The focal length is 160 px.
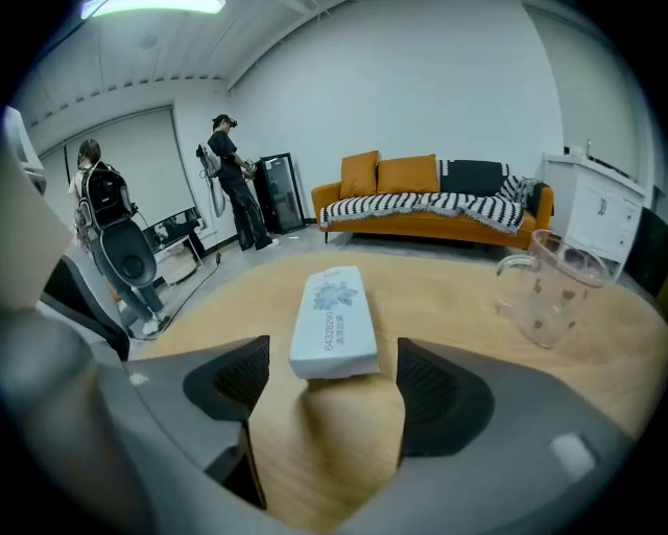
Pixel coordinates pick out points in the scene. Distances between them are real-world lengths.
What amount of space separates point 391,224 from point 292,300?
1003mm

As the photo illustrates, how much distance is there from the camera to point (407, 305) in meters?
0.182

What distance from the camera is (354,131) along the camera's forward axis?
1.366 meters

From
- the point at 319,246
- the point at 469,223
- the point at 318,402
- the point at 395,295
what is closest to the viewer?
the point at 318,402

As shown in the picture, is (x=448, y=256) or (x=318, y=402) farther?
(x=448, y=256)

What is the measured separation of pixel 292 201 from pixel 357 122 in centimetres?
131.9

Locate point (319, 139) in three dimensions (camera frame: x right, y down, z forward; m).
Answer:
(-0.123, -1.475, 1.598)

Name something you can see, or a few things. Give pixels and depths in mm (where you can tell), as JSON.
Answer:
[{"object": "wooden table", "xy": [459, 312], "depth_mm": 151}, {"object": "white packet", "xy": [335, 322], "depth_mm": 107}, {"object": "glass mug", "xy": [548, 284]}]

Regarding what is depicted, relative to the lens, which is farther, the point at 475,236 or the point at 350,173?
the point at 350,173

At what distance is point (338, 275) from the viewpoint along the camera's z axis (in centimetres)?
13.9

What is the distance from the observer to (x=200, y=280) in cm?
150.6

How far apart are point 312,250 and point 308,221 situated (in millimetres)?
979

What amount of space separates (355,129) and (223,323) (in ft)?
6.321

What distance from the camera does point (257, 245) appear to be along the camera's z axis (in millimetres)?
1885

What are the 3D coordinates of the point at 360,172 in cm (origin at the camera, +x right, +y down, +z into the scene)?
(28.9, -86.7, 137.7)

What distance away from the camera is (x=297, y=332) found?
0.349 feet

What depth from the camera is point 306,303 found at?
12.3cm

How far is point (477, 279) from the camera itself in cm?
18.3
